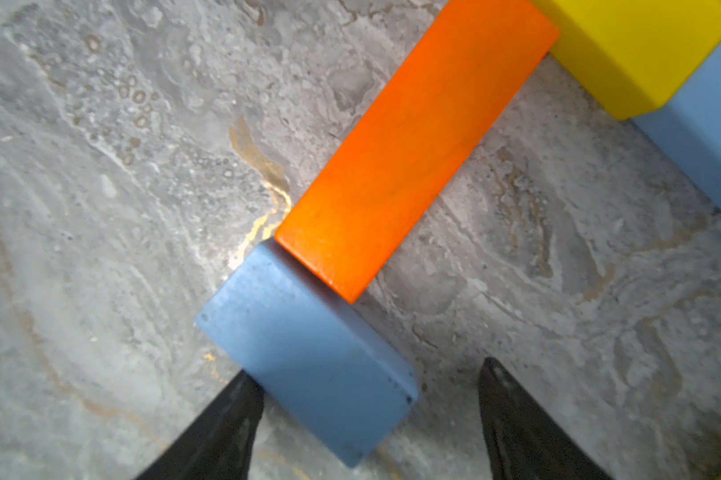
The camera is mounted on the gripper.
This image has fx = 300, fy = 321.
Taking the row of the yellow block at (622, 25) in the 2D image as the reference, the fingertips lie below it.
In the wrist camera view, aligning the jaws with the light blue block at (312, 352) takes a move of 0.02 m left and 0.02 m up.
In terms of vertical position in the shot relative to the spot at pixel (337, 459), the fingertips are further up.
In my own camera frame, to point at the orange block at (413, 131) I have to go up.
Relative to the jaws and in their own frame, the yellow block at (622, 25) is 0.06 m right, 0.09 m up and 0.03 m forward.
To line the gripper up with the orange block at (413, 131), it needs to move 0.01 m right.
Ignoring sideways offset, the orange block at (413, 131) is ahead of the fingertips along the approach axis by 0.02 m.
